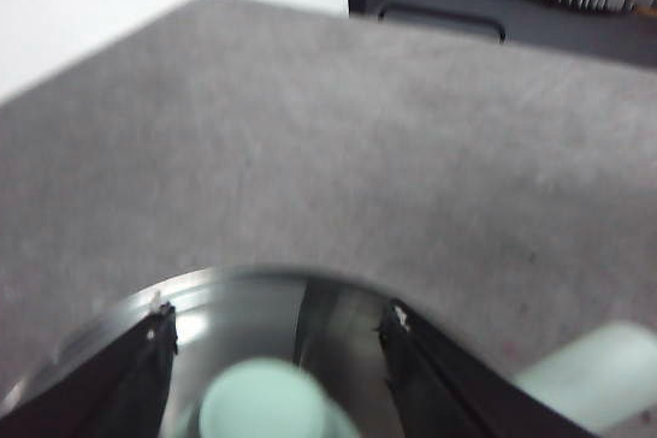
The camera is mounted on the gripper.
EE vertical move in image to aim at the green knob at (262, 419): down
